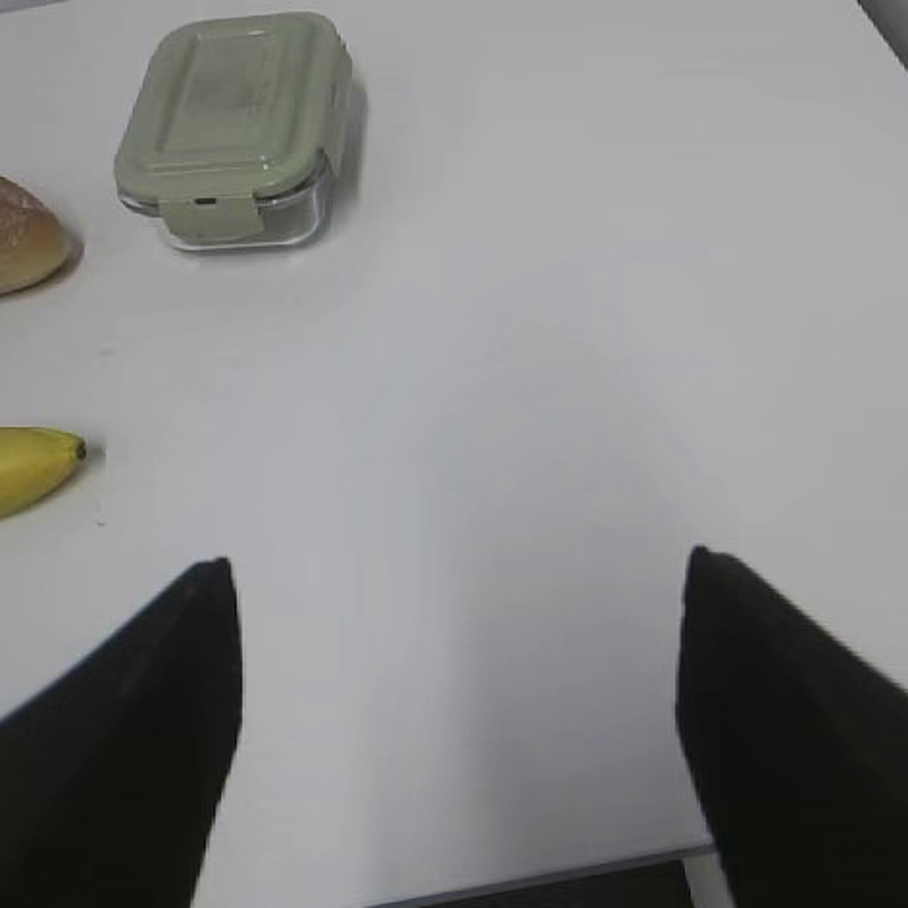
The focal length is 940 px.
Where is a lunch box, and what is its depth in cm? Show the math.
Position in the image: (235, 127)
Endpoints: (124, 132), (347, 132)
Span in the image = 347 - 124 = 223 px
True span ≈ 10.6 cm
Depth = focal length × true span / span in the image = 940 × 10.6 / 223 = 44.7 cm
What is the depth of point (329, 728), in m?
0.34
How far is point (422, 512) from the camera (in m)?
0.38
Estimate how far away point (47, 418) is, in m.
0.43
